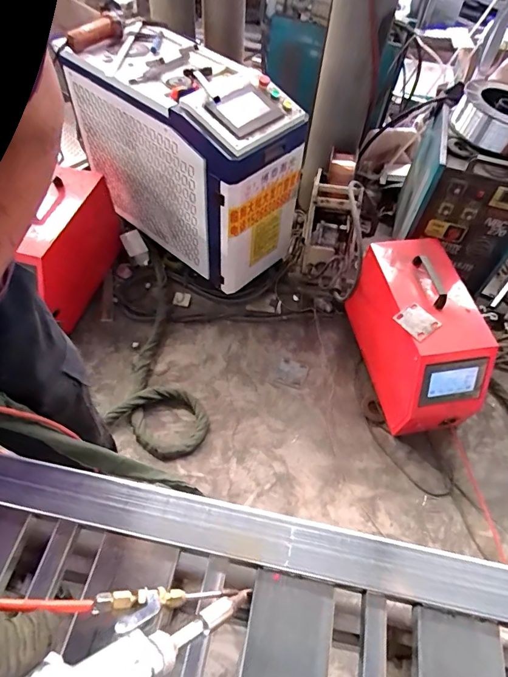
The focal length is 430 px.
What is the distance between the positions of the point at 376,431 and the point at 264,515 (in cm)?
108.2

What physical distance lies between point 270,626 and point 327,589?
0.215ft

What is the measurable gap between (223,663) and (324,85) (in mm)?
1910

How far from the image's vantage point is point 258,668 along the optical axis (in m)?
0.375

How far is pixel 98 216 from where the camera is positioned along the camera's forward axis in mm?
1605

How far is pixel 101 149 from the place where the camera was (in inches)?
63.41

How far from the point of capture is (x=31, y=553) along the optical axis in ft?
1.580

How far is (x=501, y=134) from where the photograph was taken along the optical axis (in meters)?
1.314

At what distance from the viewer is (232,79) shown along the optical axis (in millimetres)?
1376

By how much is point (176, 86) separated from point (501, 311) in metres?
1.521

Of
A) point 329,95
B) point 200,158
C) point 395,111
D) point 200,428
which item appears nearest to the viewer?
point 200,158

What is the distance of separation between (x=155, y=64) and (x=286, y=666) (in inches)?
61.44

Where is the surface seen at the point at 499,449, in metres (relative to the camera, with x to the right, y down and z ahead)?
(0.836, 0.377, 1.454)

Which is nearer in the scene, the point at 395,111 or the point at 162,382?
the point at 162,382

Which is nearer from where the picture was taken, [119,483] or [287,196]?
[119,483]

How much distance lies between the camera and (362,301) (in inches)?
60.65

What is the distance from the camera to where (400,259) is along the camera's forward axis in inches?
56.59

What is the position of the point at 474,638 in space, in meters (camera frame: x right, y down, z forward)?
(0.208, 0.284, 0.404)

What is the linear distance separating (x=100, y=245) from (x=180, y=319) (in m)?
0.441

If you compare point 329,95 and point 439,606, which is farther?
point 329,95

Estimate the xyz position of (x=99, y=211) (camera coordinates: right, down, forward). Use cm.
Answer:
(-57.6, -47.4, 159.9)

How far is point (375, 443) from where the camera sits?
4.661 ft

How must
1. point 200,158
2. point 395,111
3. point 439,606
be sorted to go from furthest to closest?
1. point 395,111
2. point 200,158
3. point 439,606
